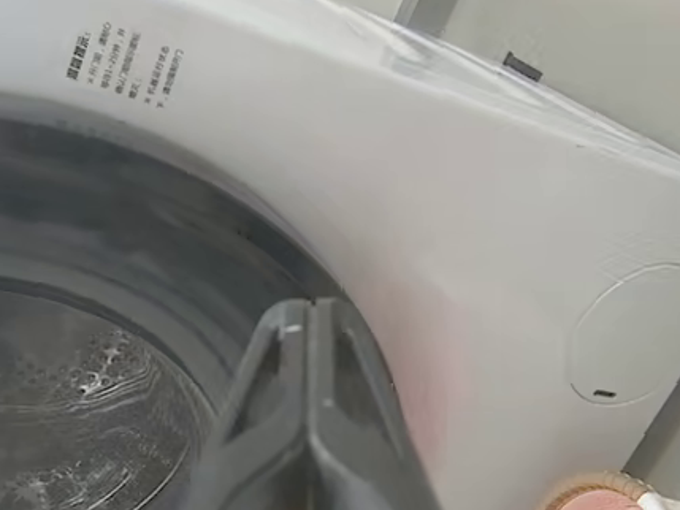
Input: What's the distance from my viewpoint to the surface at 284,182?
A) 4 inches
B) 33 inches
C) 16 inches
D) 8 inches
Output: C
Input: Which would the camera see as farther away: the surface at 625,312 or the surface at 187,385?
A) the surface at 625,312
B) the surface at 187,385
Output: A
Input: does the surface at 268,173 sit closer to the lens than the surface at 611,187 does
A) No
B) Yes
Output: B
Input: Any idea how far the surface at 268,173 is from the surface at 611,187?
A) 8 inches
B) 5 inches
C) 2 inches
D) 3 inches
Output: A
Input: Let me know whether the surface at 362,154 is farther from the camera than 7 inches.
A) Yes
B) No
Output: A
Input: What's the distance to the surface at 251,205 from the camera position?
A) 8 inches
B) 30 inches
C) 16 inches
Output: C
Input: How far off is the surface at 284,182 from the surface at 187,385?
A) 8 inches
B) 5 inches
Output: B
